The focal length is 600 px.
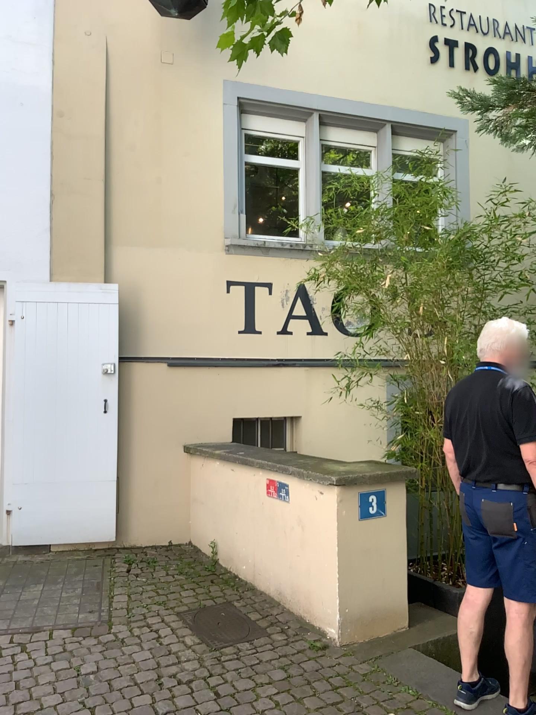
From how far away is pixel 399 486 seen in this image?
357 centimetres

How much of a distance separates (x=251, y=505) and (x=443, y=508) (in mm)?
1372

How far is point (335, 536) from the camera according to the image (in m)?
3.36

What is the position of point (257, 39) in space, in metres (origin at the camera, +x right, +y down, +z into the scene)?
(-0.07, -1.88, 3.56)

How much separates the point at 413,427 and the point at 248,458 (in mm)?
1219

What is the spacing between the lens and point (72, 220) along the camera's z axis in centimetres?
498

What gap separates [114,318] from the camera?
4836 mm

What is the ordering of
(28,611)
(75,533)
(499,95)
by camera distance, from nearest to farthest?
(499,95), (28,611), (75,533)

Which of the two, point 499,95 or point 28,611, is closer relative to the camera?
point 499,95

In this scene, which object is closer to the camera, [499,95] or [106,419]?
[499,95]

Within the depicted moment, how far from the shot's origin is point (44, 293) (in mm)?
4738

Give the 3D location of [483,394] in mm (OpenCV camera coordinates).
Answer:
(919, 165, 2570)

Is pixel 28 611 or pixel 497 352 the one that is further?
pixel 28 611

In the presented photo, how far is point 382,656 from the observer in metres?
3.18

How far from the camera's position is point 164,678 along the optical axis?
9.64ft

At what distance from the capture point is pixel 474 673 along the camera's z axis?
8.86 ft

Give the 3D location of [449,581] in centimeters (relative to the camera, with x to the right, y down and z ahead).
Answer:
(126, 157, 416)

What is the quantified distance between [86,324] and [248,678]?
9.63 feet

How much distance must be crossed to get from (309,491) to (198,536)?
1.77m

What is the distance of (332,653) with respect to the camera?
319 centimetres

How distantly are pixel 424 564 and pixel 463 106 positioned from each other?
312cm

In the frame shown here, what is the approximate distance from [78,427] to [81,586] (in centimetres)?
122

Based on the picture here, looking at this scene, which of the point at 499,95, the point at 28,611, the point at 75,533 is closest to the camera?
the point at 499,95
